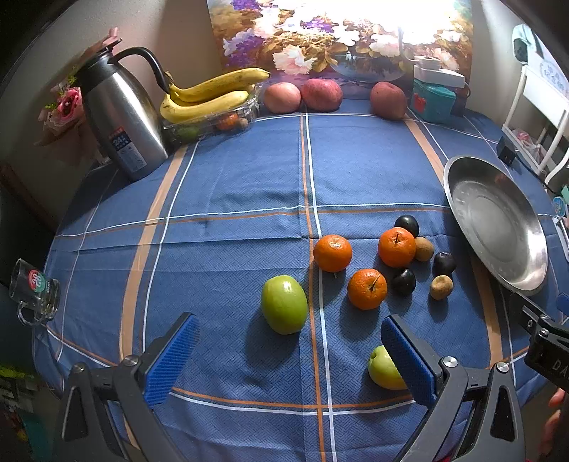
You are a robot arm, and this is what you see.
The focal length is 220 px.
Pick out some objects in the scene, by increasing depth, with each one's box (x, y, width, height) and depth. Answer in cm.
1. green fruit: [367, 345, 40, 45]; 14.1 cm
2. green fruit: [261, 275, 47, 59]; 16.9 cm
3. black round fruit: [392, 269, 24, 28]; 18.1 cm
4. black round fruit: [432, 252, 25, 24]; 18.5 cm
5. black round fruit: [394, 215, 25, 23]; 20.5 cm
6. teal plastic box: [411, 79, 45, 44]; 28.9 cm
7. red apple: [370, 82, 37, 38]; 29.7 cm
8. yellow banana: [160, 91, 89, 32]; 29.8 cm
9. yellow banana: [170, 68, 100, 34]; 29.8 cm
10. red apple: [301, 79, 42, 33]; 32.3 cm
11. red apple: [263, 82, 38, 32]; 33.0 cm
12. clear plastic fruit container: [163, 84, 99, 65]; 33.2 cm
13. green fruit: [176, 126, 24, 17]; 34.0 cm

